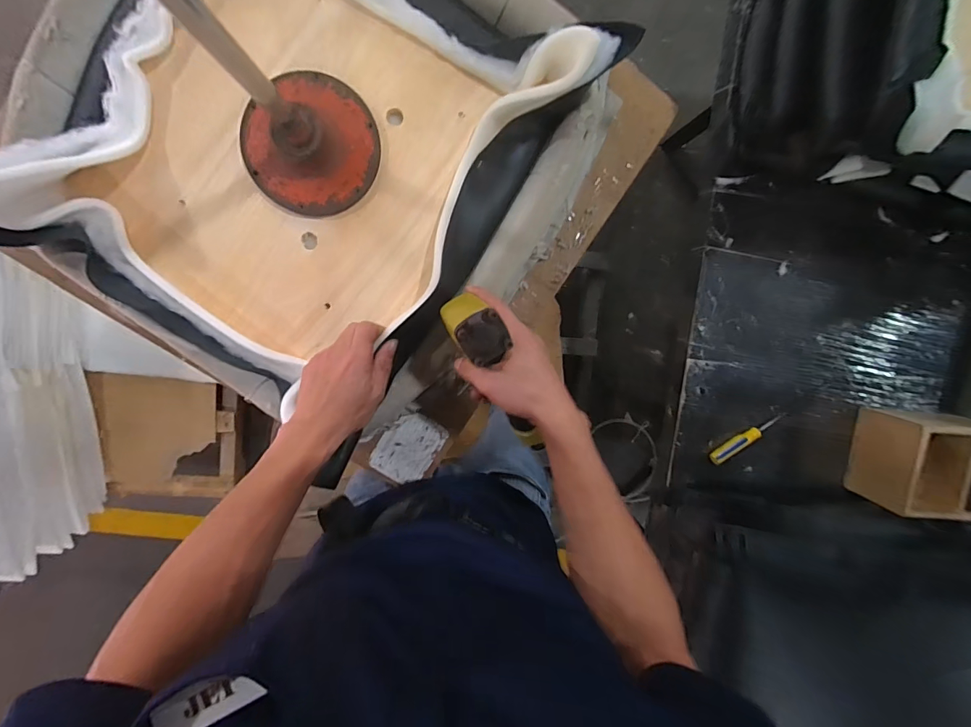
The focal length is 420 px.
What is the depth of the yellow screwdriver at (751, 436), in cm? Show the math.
Edges: (710, 462), (785, 413)
True size parallel to the image plane ≈ 19.2 cm
Size in pixels = √((785 − 710)² + (462 − 413)²) = 90 px
Depth = focal length × true size / size in pixels = 420 × 19.2 / 90 = 89.6 cm
